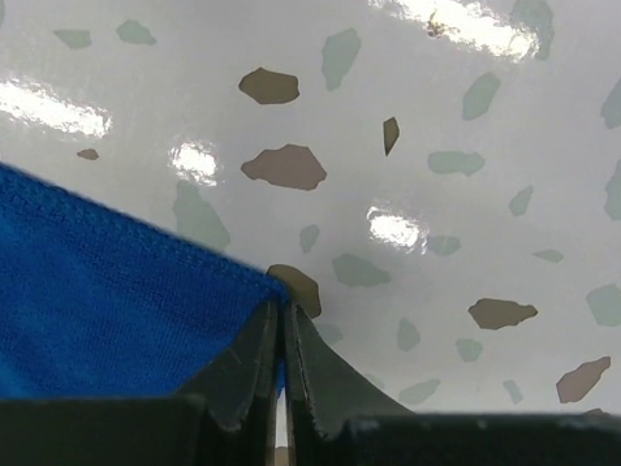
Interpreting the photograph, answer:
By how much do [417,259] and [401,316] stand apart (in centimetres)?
2.0

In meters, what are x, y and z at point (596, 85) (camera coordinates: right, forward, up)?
(0.067, 0.124, 0.035)

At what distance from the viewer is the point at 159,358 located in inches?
6.16

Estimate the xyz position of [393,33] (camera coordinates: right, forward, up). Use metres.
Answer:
(0.019, 0.118, 0.045)

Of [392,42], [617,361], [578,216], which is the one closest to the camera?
[392,42]

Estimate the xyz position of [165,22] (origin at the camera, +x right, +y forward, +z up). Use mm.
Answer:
(-33, 115, 47)

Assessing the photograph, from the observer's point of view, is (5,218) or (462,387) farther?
(462,387)

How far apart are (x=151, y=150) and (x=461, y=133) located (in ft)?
0.254

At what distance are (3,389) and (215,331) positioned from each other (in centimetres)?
7.6

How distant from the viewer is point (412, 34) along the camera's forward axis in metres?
0.118

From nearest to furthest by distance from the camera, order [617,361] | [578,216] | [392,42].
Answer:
[392,42], [578,216], [617,361]

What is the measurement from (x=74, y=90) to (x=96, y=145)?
14mm

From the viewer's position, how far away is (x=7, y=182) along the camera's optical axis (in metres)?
0.129

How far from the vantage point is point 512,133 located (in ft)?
0.423

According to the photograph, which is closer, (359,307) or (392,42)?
(392,42)

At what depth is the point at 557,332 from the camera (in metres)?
0.156

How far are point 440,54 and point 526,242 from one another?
57 mm

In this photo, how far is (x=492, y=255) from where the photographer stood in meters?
0.144

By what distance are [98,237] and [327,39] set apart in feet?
0.257

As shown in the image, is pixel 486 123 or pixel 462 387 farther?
pixel 462 387

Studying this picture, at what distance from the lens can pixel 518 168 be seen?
13.3 cm

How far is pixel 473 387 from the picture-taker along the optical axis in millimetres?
165

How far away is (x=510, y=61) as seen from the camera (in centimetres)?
12.1
